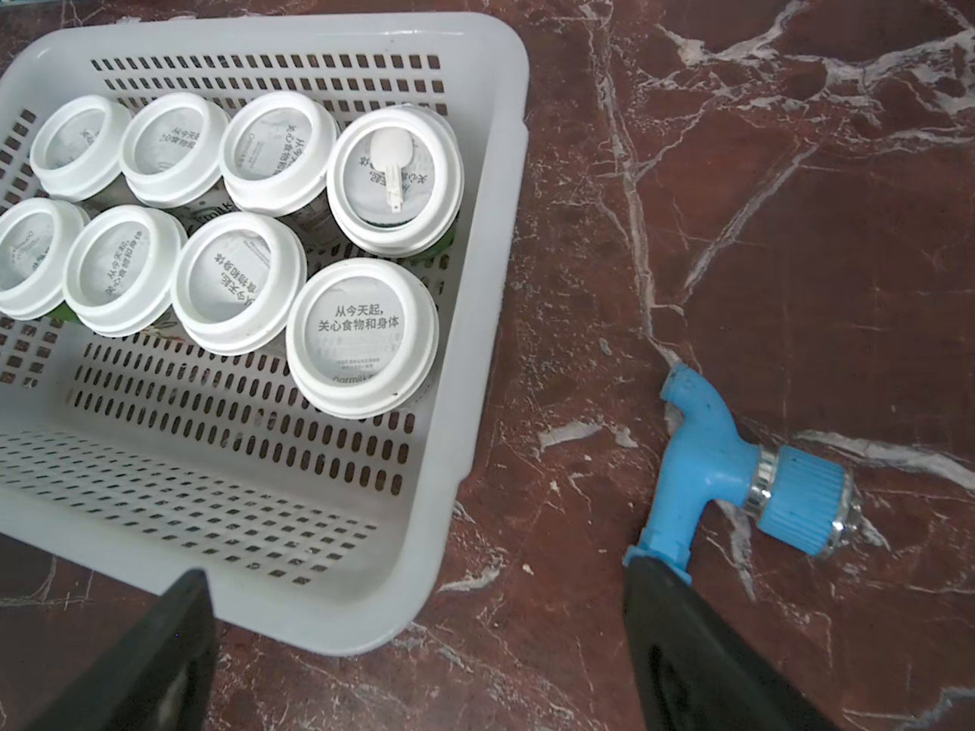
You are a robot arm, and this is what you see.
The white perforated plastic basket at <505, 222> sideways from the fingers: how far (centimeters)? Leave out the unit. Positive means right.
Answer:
3.5
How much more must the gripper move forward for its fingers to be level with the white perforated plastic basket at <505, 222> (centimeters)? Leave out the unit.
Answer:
13.8
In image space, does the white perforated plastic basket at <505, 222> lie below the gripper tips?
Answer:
no
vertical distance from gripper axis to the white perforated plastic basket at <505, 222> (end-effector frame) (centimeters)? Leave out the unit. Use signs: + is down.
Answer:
-1.8
